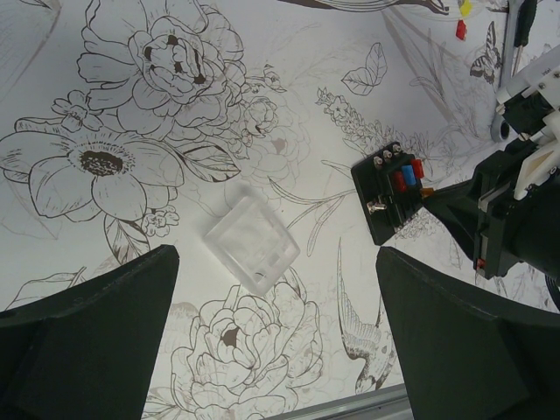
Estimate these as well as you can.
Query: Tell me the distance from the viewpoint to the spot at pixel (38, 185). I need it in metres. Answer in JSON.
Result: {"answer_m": 0.19}
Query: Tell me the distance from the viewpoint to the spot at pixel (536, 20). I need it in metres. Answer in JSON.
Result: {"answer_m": 0.51}
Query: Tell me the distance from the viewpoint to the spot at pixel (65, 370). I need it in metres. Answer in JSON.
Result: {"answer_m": 0.07}
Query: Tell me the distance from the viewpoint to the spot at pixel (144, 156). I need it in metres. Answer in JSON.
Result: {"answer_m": 0.22}
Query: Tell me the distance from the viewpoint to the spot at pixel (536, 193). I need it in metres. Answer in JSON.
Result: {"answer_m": 0.22}
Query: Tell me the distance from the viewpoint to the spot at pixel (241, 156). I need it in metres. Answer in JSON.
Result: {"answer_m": 0.26}
